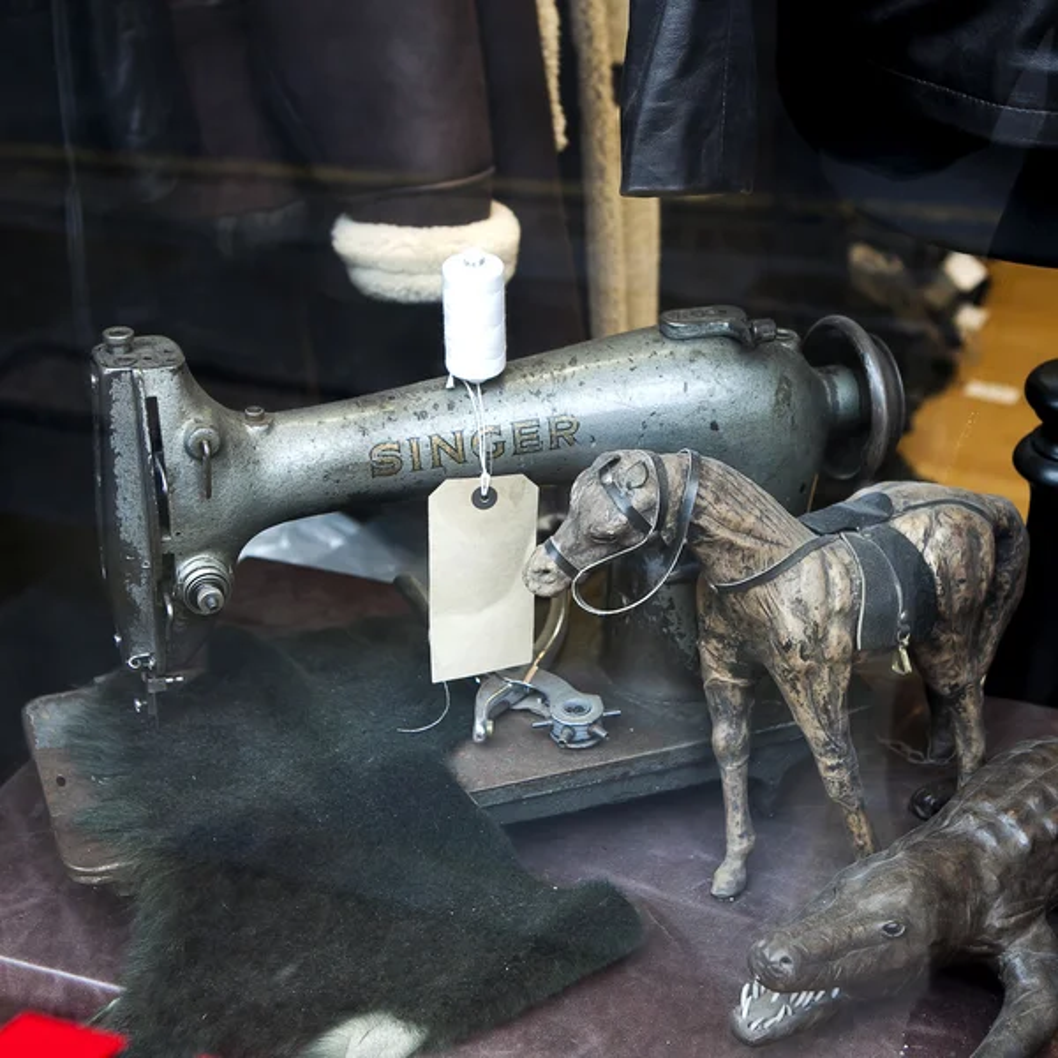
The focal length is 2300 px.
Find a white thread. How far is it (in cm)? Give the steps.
Location: (473, 316)
Edge pixels: (471, 249), (476, 381)
Apparent size = √((476 − 471)² + (381 − 249)²) = 132 px
Physical size ≈ 7.8 cm
Distance from the camera = focal length × physical size / apparent size = 2300 × 7.8 / 132 = 135.9 cm
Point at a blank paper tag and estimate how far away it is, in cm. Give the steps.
Location: (480, 577)
Edge pixels: (473, 674), (492, 478)
Apparent size = √((492 − 473)² + (674 − 478)²) = 197 px
Physical size ≈ 12.2 cm
Distance from the camera = focal length × physical size / apparent size = 2300 × 12.2 / 197 = 142.4 cm
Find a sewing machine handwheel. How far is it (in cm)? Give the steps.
Location: (871, 390)
Edge pixels: (845, 316), (871, 475)
Apparent size = √((871 − 845)² + (475 − 316)²) = 161 px
Physical size ≈ 10.1 cm
Distance from the camera = focal length × physical size / apparent size = 2300 × 10.1 / 161 = 144.3 cm
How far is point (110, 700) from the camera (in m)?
1.49
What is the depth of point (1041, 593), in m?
1.52
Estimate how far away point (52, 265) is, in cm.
168.2
